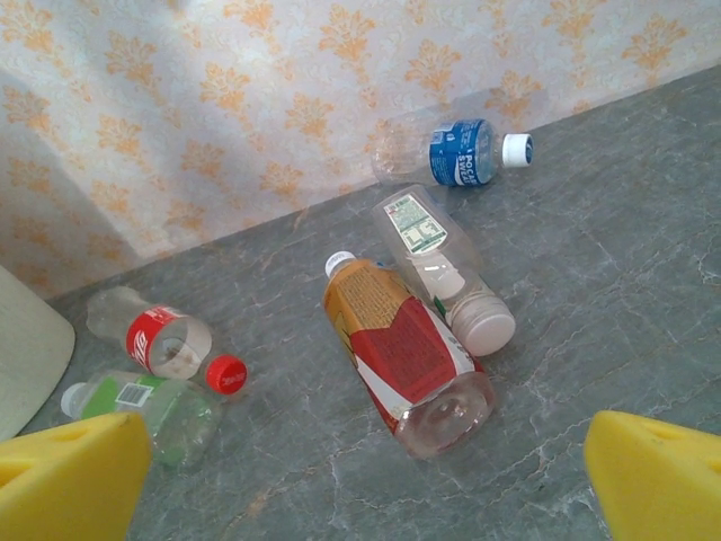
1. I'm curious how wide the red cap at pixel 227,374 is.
Around 32mm.
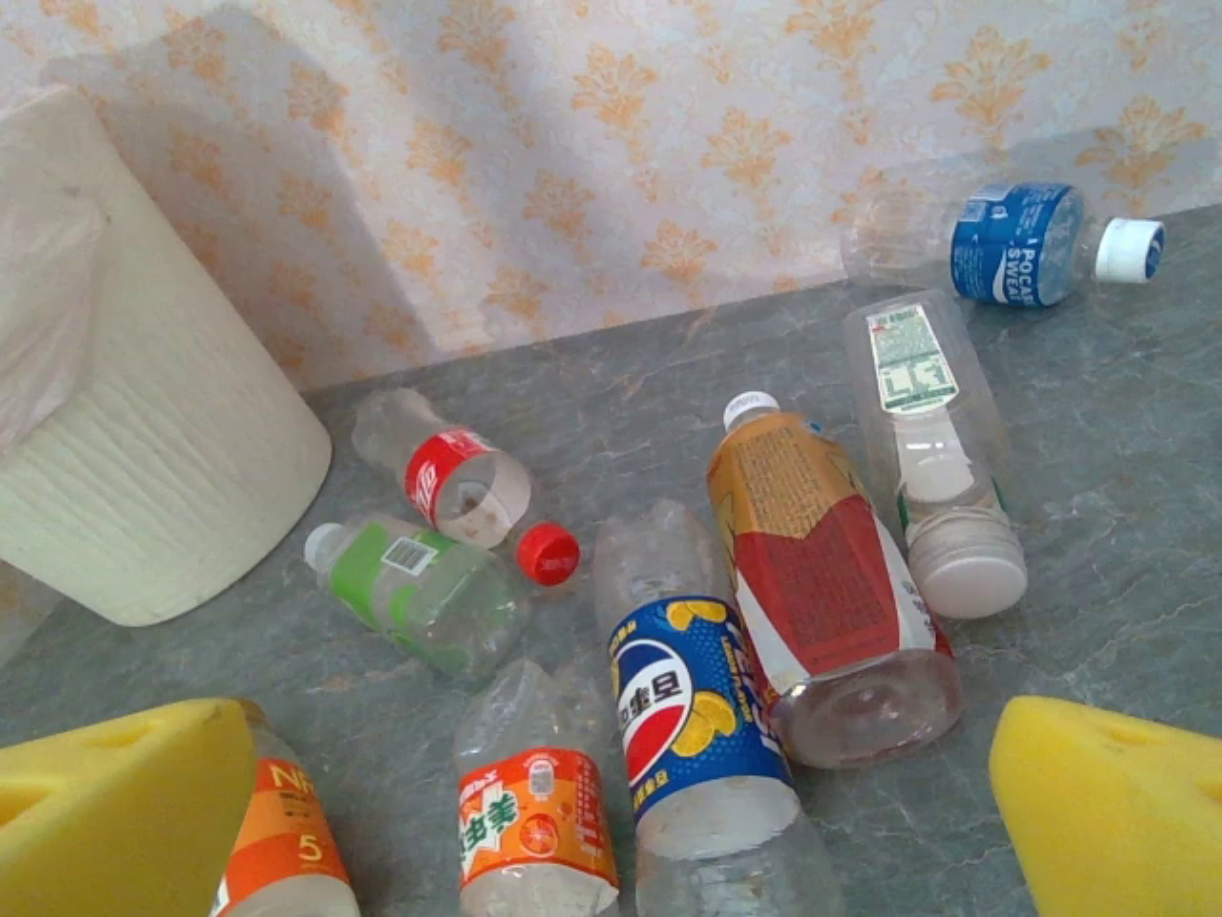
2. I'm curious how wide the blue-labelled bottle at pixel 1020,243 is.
Around 62mm.
